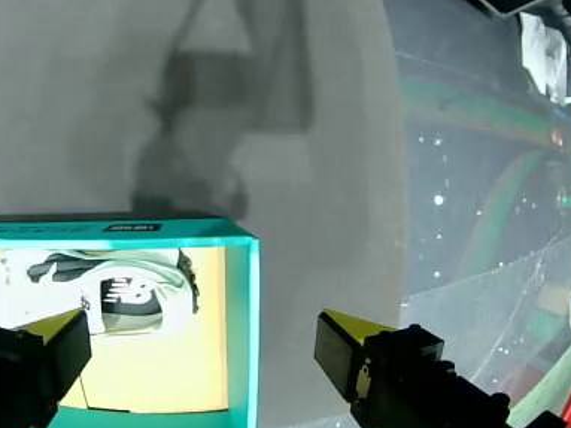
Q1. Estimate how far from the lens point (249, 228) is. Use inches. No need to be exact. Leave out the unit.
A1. 16

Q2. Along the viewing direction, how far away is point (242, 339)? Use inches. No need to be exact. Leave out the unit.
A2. 12

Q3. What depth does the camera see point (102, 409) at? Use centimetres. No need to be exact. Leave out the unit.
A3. 34

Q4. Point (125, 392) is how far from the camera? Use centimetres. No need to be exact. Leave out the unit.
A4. 35

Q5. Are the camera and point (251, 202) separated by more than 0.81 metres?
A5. nope

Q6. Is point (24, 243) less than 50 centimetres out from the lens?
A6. yep

